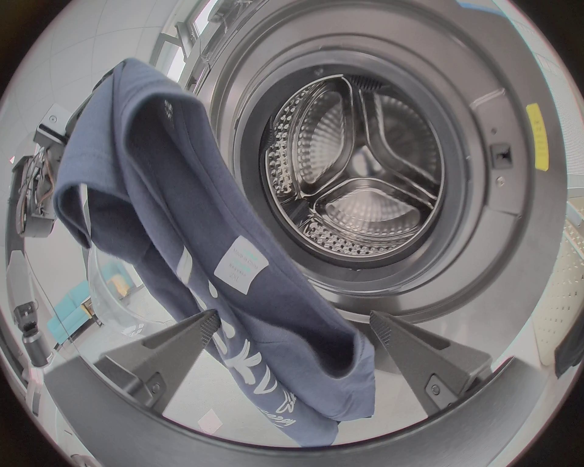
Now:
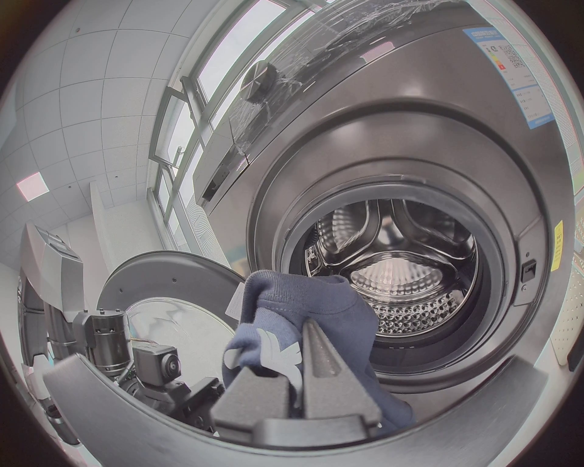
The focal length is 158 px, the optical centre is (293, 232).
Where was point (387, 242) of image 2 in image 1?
[363, 173]
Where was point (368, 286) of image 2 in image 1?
[339, 220]
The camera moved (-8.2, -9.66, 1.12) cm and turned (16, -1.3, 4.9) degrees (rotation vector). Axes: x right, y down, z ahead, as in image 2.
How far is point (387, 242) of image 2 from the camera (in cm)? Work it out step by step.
Same point in image 1: (363, 173)
Lens distortion: too large to triangulate
Estimated depth ≈ 40.4 cm
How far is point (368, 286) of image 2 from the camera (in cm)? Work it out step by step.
Same point in image 1: (339, 220)
Lens distortion: too large to triangulate
Estimated depth ≈ 47.1 cm
